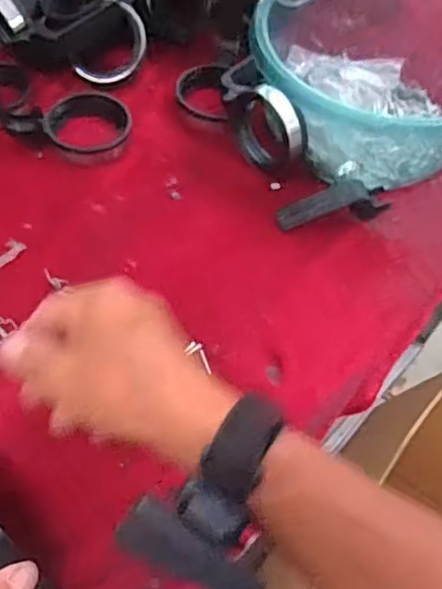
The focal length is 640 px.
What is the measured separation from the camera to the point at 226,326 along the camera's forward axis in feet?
1.562

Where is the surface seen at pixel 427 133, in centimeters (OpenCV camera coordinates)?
(16.5, -12.8, 55.8)

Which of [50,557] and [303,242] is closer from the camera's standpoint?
[50,557]

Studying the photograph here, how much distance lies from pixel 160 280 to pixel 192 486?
0.232 metres

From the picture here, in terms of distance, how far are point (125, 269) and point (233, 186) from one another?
131 millimetres

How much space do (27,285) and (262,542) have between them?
0.913 feet

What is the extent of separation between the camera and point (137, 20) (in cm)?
60.2

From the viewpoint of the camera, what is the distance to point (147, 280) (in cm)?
49.1

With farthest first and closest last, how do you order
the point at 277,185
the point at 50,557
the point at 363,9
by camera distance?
the point at 363,9
the point at 277,185
the point at 50,557

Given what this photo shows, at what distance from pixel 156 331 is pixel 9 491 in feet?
0.462

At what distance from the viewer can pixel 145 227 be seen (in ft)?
1.724

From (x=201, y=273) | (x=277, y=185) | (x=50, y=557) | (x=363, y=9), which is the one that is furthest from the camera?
(x=363, y=9)

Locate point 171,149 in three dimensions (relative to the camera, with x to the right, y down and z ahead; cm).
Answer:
(-4.6, -12.7, 58.5)

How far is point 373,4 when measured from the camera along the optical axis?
708 mm

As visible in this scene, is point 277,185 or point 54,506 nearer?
point 54,506

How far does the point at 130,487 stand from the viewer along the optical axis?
379 millimetres

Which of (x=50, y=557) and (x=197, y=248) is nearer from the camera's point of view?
(x=50, y=557)

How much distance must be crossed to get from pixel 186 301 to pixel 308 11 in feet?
1.298

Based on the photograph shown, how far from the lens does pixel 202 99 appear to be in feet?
1.996

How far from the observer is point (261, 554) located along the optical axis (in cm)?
28.0

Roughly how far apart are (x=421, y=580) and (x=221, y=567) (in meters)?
0.086

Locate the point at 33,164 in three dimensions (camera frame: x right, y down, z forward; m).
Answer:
(-0.161, -0.110, 0.550)

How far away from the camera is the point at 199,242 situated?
0.521m
